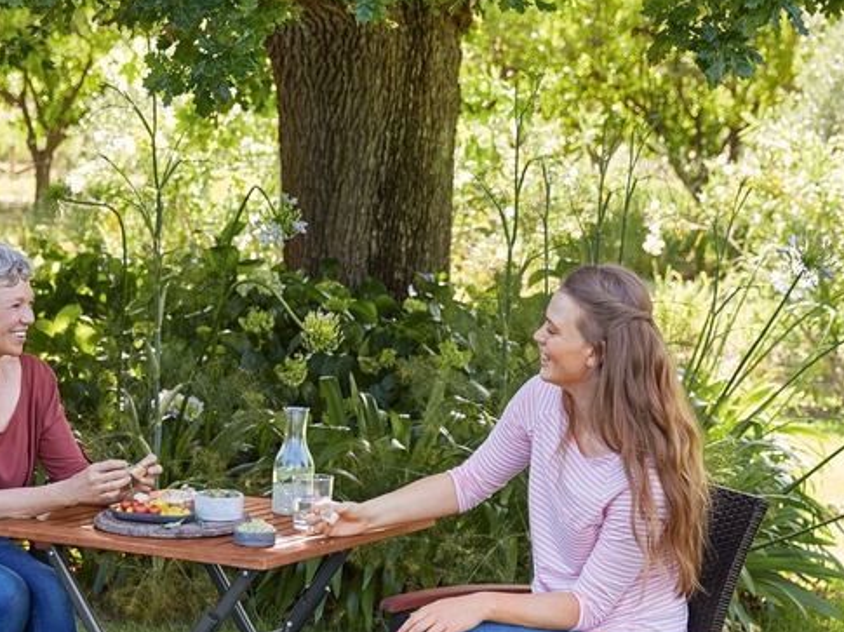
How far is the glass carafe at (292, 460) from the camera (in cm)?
384.0
